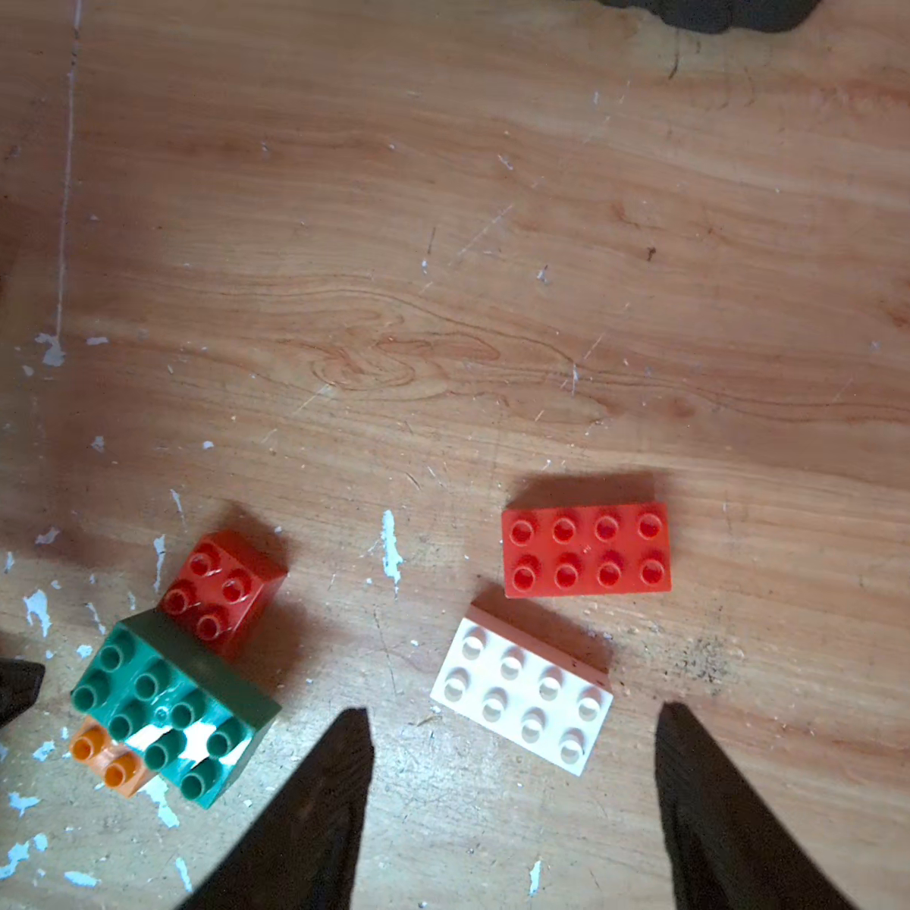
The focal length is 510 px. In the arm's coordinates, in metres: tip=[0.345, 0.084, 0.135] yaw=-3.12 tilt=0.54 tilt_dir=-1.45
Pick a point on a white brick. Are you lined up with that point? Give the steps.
White brick: at (544, 695)
Going straight down, the gripper lands at: (536, 598)
Offset right in the picture ≈ 0.004 m
Offset up in the picture ≈ -0.029 m
Picture right, in the arm's axes = (cos(yaw), sin(yaw)) = (cos(-3.12), sin(-3.12)) = (-1.000, -0.022)
Picture up, in the arm's axes = (-sin(yaw), cos(yaw)) = (0.022, -1.000)
Move = offset right × picture right + offset up × picture up = 0.004 × (-1.000, -0.022) + (-0.029) × (0.022, -1.000) = (-0.005, 0.029) m
Target = tip + move = (0.345, 0.084) + (-0.005, 0.029) = (0.340, 0.113) m
Distance to move = √((-0.005)² + 0.029²) = 0.029 m
Lined up (within 0.02 m)? 0.029 ≥ 0.02, so no
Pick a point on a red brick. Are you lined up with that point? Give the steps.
Red brick: at (585, 550)
Going straight down, the gripper lands at: (536, 598)
Offset right in the picture ≈ 0.019 m
Offset up in the picture ≈ 0.022 m
Picture right, in the arm's axes = (cos(yaw), sin(yaw)) = (cos(-3.12), sin(-3.12)) = (-1.000, -0.022)
Picture up, in the arm's axes = (-sin(yaw), cos(yaw)) = (0.022, -1.000)
Move = offset right × picture right + offset up × picture up = 0.019 × (-1.000, -0.022) + 0.022 × (0.022, -1.000) = (-0.019, -0.022) m
Target = tip + move = (0.345, 0.084) + (-0.019, -0.022) = (0.326, 0.062) m
Distance to move = √((-0.019)² + (-0.022)²) = 0.029 m
Lined up (within 0.02 m)? 0.029 ≥ 0.02, so no
